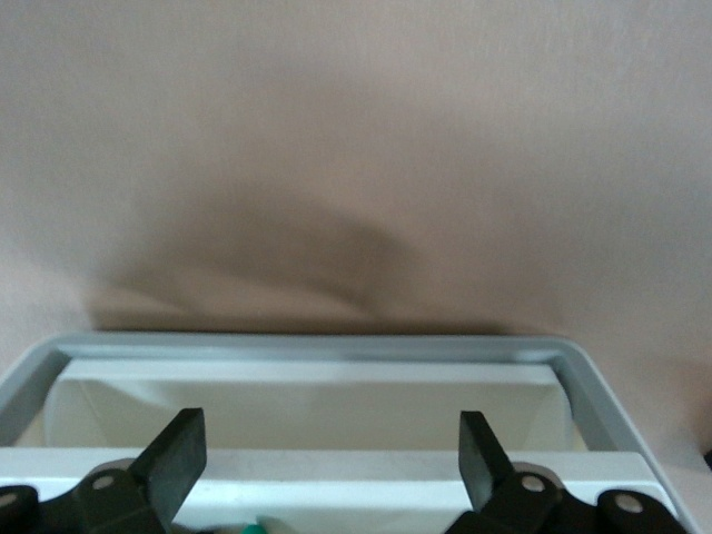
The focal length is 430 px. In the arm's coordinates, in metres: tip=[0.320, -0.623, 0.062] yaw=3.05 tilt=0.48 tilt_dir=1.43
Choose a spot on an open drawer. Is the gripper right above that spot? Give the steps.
Open drawer: pixel (323, 346)
Going straight down, the gripper lands at: (332, 434)
Gap right in the picture ≈ -0.009 m
Gap up in the picture ≈ -0.010 m, ignoring height (the point only appears above the landing spot because of the viewpoint)
Picture right, in the arm's axes = (cos(yaw), sin(yaw)) = (cos(3.05), sin(3.05)) = (-0.996, 0.091)
Picture up, in the arm's axes = (-sin(yaw), cos(yaw)) = (-0.091, -0.996)
Move = gap right × picture right + gap up × picture up = -0.009 × (-0.996, 0.091) + (-0.010) × (-0.091, -0.996) = (0.010, 0.009) m
New position = tip + move = (0.320, -0.623) + (0.010, 0.009) = (0.330, -0.614) m
Length of the move = √(0.010² + 0.009²) = 0.013 m
Lined up (within 0.02 m)? 0.013 < 0.02, so yes
